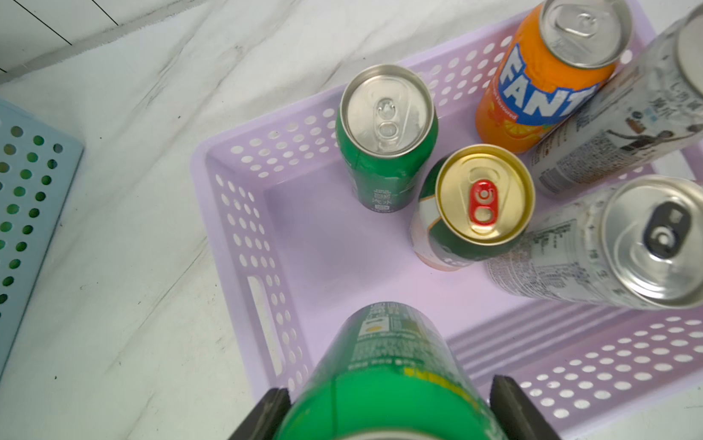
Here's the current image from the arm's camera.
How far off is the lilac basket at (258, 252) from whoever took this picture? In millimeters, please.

About 232 mm

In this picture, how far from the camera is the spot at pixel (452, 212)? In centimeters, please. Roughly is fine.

About 15 cm

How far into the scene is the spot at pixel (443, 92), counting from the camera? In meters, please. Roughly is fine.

About 0.25 m

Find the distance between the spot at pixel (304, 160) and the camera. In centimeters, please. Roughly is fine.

About 27 cm

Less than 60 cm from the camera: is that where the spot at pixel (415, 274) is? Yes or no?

Yes

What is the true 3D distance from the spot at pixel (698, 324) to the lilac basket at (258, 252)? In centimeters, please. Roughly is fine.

About 33 cm

